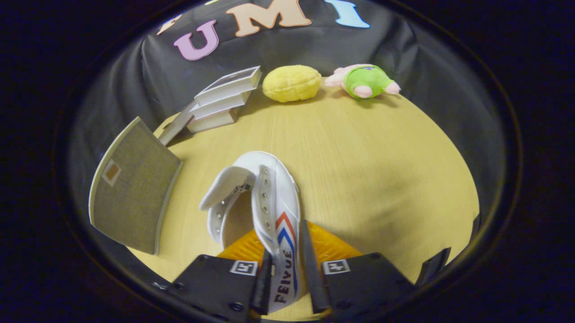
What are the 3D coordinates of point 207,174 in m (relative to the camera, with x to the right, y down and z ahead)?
(-0.157, 0.016, 0.244)

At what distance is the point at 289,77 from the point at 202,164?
31.1cm

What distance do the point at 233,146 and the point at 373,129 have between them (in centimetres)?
29.0

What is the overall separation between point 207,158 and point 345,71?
44.2cm

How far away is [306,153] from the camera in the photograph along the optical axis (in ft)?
0.793

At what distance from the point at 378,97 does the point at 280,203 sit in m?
0.454

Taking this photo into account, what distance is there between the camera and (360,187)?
0.600 ft

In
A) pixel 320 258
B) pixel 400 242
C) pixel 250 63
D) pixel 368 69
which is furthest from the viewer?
pixel 250 63

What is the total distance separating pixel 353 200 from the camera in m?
0.172

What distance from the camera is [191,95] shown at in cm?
66.3

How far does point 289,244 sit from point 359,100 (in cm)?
42.4

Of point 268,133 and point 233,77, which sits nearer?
point 268,133

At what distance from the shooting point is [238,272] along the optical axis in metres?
0.056

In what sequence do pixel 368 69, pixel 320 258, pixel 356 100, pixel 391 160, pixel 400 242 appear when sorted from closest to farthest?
pixel 320 258 → pixel 400 242 → pixel 391 160 → pixel 368 69 → pixel 356 100

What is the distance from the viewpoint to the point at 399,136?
0.777 feet

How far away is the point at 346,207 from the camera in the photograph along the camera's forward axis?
0.548 feet

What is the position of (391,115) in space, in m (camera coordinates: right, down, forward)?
(0.248, -0.148, 0.284)

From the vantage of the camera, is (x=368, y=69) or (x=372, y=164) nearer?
(x=372, y=164)

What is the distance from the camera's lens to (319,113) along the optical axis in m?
0.320

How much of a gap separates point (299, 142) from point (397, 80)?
2.658ft

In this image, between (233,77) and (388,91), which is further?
(233,77)

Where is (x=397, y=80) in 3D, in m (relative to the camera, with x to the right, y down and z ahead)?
(0.593, -0.559, 0.510)

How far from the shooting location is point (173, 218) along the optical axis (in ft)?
0.610
